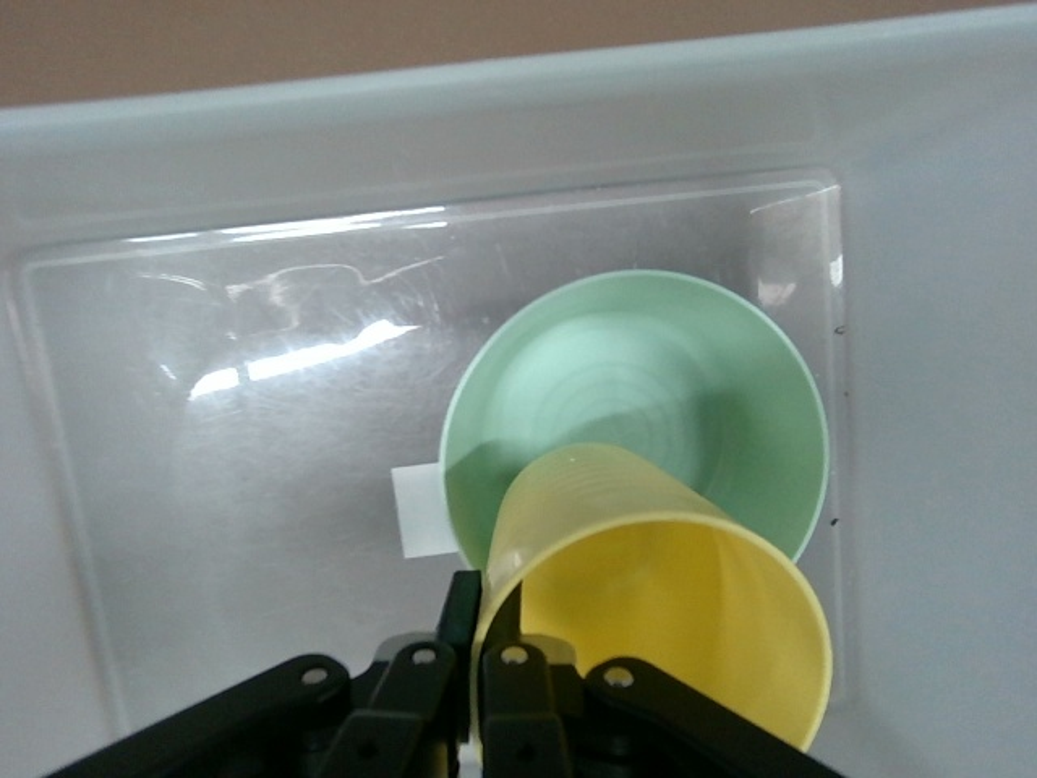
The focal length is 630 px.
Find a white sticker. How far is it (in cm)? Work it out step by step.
Pixel: (426, 535)
Edge pixels: (417, 466), (430, 554)
Apparent size = sqrt((430 - 417)**2 + (554 - 466)**2) = 89 px
True size ~ 3.5 cm
Depth = focal length * true size / apparent size = 630 * 3.5 / 89 = 24.8 cm
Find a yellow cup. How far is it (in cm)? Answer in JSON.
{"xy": [627, 566], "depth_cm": 22.3}
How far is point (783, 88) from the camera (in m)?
0.14
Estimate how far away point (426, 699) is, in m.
0.10
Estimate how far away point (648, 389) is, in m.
0.24
